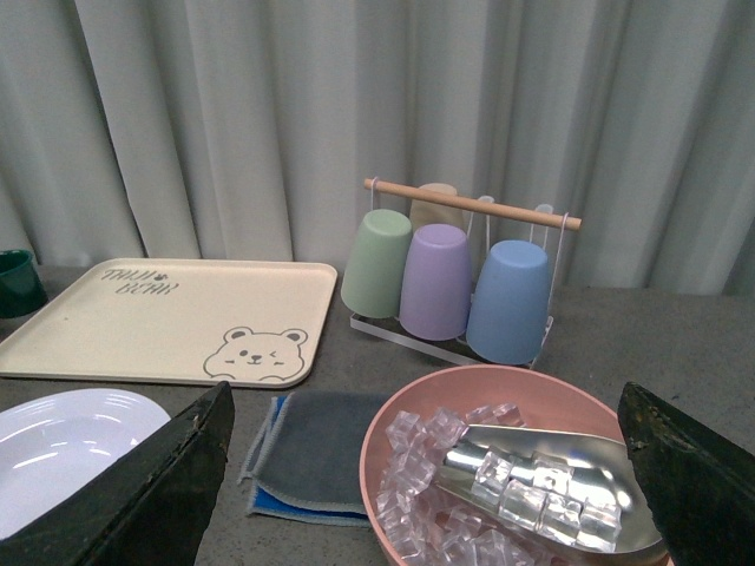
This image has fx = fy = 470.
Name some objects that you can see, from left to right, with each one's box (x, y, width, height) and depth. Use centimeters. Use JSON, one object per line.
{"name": "white plate", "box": [0, 389, 170, 150], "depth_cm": 42.9}
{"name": "green cup", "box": [0, 250, 48, 68], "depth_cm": 63.1}
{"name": "beige bear cutting board", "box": [0, 259, 336, 129], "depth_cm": 61.5}
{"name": "green cup", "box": [341, 209, 71, 109], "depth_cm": 51.2}
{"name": "cup drying rack", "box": [350, 177, 232, 189], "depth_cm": 54.3}
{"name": "pink bowl", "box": [360, 364, 263, 202], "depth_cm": 38.4}
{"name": "clear ice cube", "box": [386, 410, 39, 42], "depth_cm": 35.6}
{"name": "purple cup", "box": [399, 224, 73, 117], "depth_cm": 46.7}
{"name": "beige cup", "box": [409, 183, 57, 48], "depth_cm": 57.8}
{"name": "clear ice cube", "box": [426, 407, 41, 42], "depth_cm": 36.0}
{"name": "metal scoop", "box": [434, 426, 233, 140], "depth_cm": 30.4}
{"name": "clear ice cube", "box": [445, 506, 37, 34], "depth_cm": 32.3}
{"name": "blue cup", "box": [466, 241, 85, 125], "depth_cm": 44.2}
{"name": "clear ice cube", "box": [466, 406, 32, 18], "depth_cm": 38.3}
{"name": "clear ice cube", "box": [471, 449, 42, 60], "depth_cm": 31.6}
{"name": "clear ice cube", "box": [493, 403, 32, 24], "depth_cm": 37.8}
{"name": "clear ice cube", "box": [498, 479, 49, 52], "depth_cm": 30.0}
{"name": "clear ice cube", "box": [532, 453, 43, 42], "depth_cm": 31.2}
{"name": "clear ice cube", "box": [537, 493, 45, 53], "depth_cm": 29.0}
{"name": "clear ice cube", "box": [577, 500, 45, 52], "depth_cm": 28.3}

